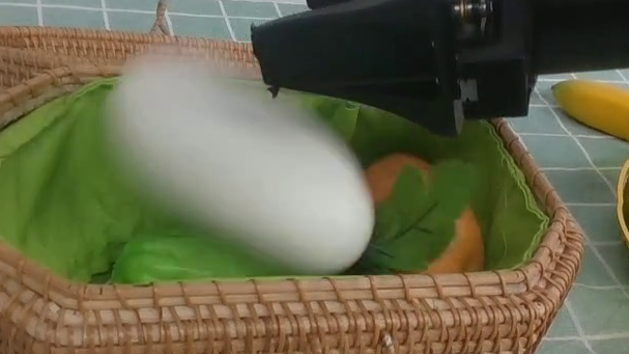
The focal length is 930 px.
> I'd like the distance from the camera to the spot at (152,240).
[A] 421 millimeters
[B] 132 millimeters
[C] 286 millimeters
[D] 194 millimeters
[A]
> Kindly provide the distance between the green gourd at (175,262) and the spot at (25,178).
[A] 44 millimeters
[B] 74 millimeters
[B]
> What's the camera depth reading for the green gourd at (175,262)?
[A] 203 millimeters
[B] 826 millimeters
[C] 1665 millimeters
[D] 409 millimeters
[D]
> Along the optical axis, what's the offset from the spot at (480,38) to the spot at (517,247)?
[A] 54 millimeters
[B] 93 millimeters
[B]
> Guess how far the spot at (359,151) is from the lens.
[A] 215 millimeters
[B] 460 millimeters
[B]
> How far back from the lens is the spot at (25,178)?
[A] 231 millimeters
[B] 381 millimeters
[B]
